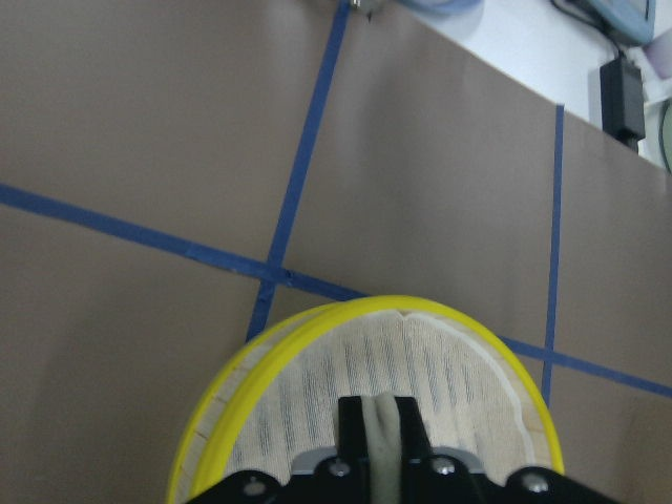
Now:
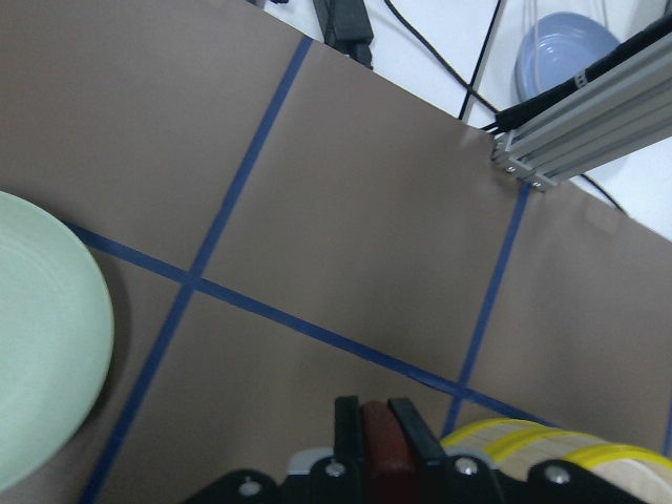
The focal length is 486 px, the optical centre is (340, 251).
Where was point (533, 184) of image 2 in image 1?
[353, 2]
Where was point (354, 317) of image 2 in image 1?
[84, 174]
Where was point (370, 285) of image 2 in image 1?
[109, 126]
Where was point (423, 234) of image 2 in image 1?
[196, 58]
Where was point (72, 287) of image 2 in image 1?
out of view
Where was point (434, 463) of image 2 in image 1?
on the gripper
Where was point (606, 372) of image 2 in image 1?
[469, 239]
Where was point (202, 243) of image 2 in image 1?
out of view
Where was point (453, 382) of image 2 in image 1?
[260, 262]
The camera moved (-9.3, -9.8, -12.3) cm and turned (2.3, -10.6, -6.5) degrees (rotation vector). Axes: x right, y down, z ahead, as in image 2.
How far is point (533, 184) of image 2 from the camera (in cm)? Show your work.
Same point in image 1: (353, 2)
Lens distortion: small
With the camera's turn undone = (353, 2) rotated by (-2.3, 10.6, 6.5) degrees = (471, 28)
Parallax in y = 28 − 184 = -156 px
Pixels from centre = 28 − 251 = -223 px
Depth = (focal length × move down − pixels from centre × move ahead) ÷ parallax = (486 × (-9.8) − (-223) × (-12.3)) ÷ (-156) = (-4762.8 − 2742.9) ÷ (-156) = -7505.7 ÷ (-156) = 48.1 cm
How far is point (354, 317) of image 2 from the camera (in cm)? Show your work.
Same point in image 1: (84, 174)
Lens distortion: small
With the camera's turn undone = (84, 174) rotated by (-2.3, 10.6, 6.5) degrees = (199, 177)
Parallax in x = 199 − 354 = -155 px
Pixels from centre = 199 − 340 = -141 px
Depth = (focal length × move right − pixels from centre × move ahead) ÷ parallax = (486 × (-9.3) − (-141) × (-12.3)) ÷ (-155) = (-4519.8 − 1734.3) ÷ (-155) = -6254.1 ÷ (-155) = 40.3 cm
